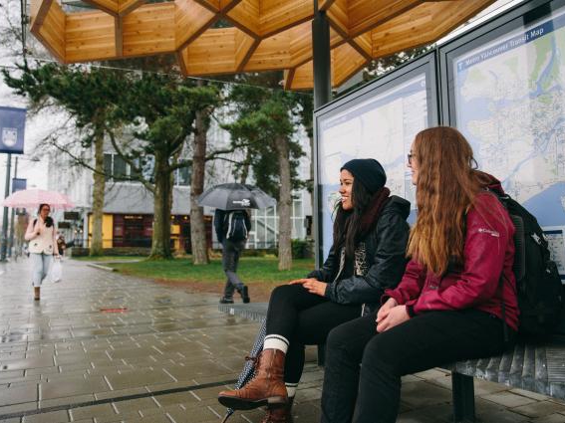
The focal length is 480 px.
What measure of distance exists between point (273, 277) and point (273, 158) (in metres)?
9.14

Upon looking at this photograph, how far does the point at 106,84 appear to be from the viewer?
47.6 ft

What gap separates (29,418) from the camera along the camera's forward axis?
10.6 ft

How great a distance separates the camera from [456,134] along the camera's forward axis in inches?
101

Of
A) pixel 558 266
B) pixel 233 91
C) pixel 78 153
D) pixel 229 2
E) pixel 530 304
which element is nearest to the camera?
pixel 530 304

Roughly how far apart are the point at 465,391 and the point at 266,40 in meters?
4.79

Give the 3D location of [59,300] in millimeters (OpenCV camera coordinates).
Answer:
(-4592, 1825, 9923)

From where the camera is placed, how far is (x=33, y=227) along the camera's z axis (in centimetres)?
963

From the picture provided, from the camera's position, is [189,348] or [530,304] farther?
[189,348]

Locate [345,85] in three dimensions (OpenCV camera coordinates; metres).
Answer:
(0.87, -1.76, 6.74)

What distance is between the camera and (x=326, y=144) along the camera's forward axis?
196 inches

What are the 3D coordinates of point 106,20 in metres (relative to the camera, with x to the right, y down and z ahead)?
(-2.03, -2.20, 5.55)

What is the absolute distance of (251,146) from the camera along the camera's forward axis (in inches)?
862

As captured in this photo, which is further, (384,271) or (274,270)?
(274,270)

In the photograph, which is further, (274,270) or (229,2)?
(274,270)

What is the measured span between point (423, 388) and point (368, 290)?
56.5 inches

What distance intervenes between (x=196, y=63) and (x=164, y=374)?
393cm

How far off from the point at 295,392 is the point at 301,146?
2112 centimetres

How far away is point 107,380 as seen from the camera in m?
4.12

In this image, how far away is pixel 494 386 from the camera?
151 inches

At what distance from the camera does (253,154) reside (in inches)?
920

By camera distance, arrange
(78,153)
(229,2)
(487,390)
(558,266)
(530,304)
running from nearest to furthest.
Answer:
(530,304)
(558,266)
(487,390)
(229,2)
(78,153)

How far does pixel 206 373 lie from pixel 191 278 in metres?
11.1
